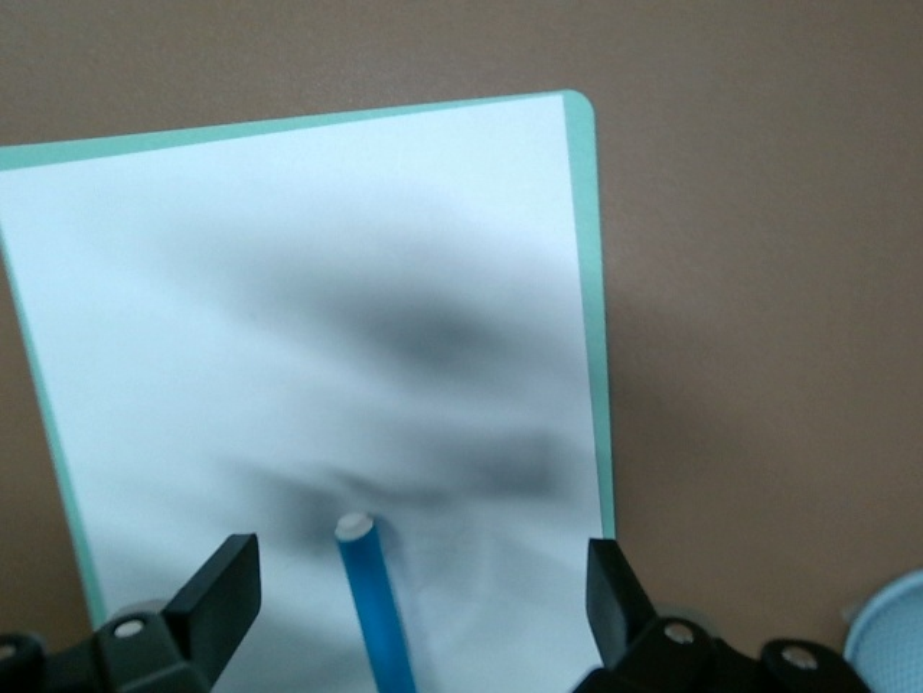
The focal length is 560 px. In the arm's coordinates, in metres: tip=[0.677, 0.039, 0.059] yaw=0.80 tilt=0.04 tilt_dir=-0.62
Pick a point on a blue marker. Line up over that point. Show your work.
Blue marker: at (375, 614)
Spot straight below the gripper: (435, 475)
Offset right in the picture ≈ -0.025 m
Offset up in the picture ≈ -0.052 m
Picture right, in the arm's axes = (cos(yaw), sin(yaw)) = (cos(0.80), sin(0.80)) = (0.697, 0.717)
Picture up, in the arm's axes = (-sin(yaw), cos(yaw)) = (-0.717, 0.697)
Move = offset right × picture right + offset up × picture up = -0.025 × (0.697, 0.717) + (-0.052) × (-0.717, 0.697) = (0.020, -0.054) m
Goal = tip + move = (0.677, 0.039) + (0.020, -0.054) = (0.697, -0.015) m
Distance to move = √(0.020² + (-0.054)²) = 0.058 m
Lined up already (within 0.02 m)? 0.058 ≥ 0.02, so no
